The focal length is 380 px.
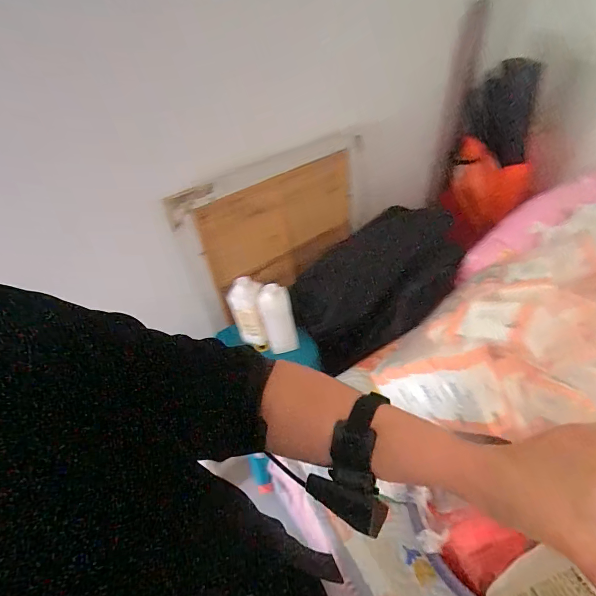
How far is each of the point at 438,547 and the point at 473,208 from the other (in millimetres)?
1233

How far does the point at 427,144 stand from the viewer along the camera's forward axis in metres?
1.429

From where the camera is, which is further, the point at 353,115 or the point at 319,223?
the point at 319,223

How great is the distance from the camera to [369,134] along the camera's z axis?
1.320 metres

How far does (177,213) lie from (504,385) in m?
0.936

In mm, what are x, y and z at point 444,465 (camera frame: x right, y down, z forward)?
(115, 131, 299)

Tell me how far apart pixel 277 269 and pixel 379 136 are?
23.29 inches

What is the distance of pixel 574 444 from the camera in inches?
10.36

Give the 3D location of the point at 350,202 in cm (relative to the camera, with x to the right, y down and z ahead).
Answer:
(19.4, -35.4, 141.3)

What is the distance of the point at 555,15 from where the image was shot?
1.346 metres

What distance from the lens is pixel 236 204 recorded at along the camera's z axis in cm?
122.8

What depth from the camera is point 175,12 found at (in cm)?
28.6

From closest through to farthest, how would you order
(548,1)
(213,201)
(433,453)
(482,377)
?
1. (433,453)
2. (482,377)
3. (213,201)
4. (548,1)

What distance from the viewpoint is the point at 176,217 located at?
1127mm

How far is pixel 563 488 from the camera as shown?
25.4 cm

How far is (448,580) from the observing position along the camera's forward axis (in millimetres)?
653

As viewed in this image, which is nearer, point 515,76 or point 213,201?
point 213,201

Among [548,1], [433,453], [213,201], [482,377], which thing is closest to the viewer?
[433,453]

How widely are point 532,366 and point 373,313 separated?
0.609 meters

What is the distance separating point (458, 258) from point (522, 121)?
0.574 m

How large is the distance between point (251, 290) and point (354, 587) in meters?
0.736

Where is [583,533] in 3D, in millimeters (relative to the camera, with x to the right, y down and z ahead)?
(184, 152, 246)

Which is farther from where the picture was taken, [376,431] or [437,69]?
[437,69]
